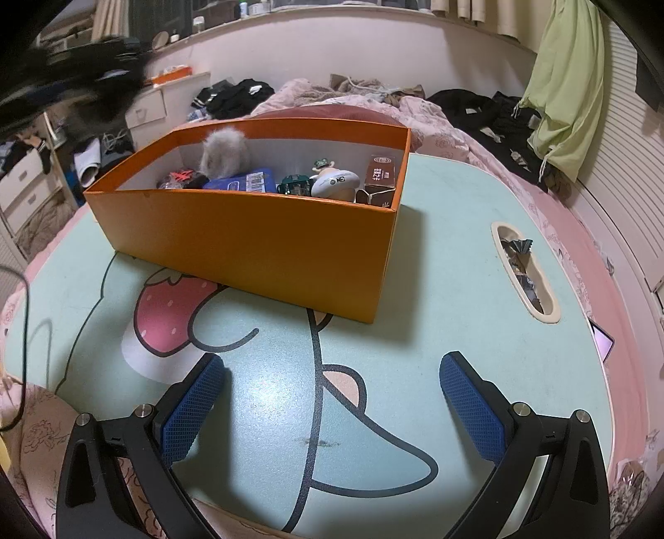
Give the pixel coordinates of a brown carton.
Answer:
(380, 178)

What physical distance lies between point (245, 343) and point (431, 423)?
104mm

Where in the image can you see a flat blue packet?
[242,181]

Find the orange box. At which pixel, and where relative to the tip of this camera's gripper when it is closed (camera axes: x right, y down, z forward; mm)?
[266,232], offset (-30, -58, -22)

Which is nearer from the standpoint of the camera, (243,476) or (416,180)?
(243,476)

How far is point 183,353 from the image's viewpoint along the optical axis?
0.124m

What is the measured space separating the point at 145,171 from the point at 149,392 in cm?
21.6

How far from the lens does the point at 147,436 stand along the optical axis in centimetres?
5.2

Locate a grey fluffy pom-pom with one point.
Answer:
(225,151)

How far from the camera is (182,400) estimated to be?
72mm

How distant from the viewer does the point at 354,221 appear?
89mm

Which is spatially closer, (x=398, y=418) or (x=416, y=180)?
(x=398, y=418)

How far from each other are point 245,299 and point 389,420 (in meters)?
0.106

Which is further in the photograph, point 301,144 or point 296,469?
point 301,144

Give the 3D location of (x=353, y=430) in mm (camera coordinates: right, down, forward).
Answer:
(9, 66, 99)

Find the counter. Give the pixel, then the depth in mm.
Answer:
(447,265), 161 mm

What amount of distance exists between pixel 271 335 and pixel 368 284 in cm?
6.0

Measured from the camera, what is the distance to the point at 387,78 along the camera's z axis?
95.8 centimetres

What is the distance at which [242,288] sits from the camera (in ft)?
0.493

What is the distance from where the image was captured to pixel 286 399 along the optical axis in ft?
0.360

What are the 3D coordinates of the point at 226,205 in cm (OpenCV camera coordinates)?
(-4.7, -3.3, 10.1)

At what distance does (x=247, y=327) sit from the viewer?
13.6 cm
